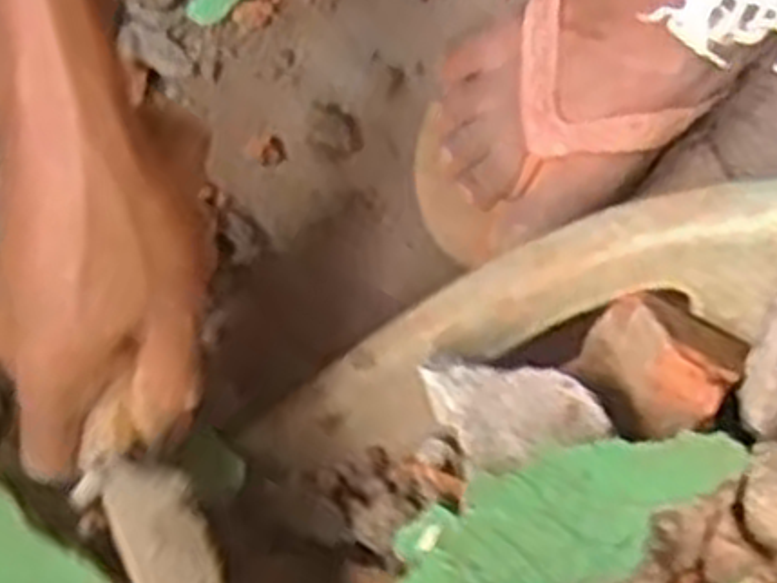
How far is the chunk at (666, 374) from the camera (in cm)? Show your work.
Edge pixels: (589, 327), (720, 410)
Real span ≈ 5.7 cm
Span in the image = sqrt((720 - 589)^2 + (410 - 327)^2) = 155 px
Focal length ≈ 1320 px
Distance = focal length * real span / span in the image = 1320 * 5.7 / 155 = 48.5 cm
